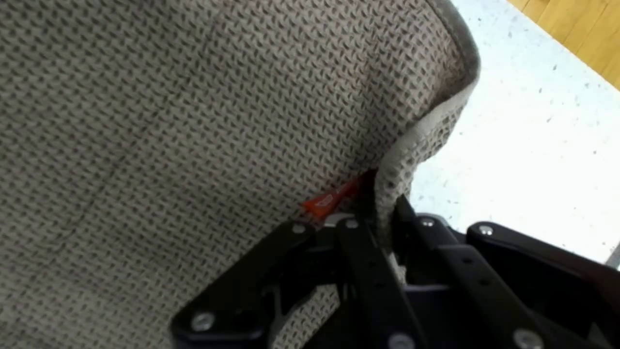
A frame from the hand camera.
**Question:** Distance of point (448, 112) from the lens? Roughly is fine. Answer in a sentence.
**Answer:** The camera is separated from point (448, 112) by 15cm.

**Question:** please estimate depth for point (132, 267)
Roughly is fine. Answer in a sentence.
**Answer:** The camera sees point (132, 267) at a depth of 17cm.

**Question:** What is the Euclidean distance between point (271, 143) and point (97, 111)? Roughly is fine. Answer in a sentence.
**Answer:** The real-world distance between point (271, 143) and point (97, 111) is approximately 8cm.

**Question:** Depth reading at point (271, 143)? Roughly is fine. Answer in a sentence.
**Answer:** The distance between the camera and point (271, 143) comes out to 16cm.

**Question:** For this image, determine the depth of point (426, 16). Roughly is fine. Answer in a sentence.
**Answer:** The depth of point (426, 16) is 15cm.

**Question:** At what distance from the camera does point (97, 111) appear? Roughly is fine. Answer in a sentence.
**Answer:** Looking through the camera, point (97, 111) is about 15cm away.

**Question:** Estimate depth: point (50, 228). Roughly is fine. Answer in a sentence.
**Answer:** The estimated depth of point (50, 228) from the camera is 16cm.

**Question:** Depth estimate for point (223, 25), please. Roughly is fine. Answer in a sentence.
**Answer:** Point (223, 25) sits 15cm from the camera.

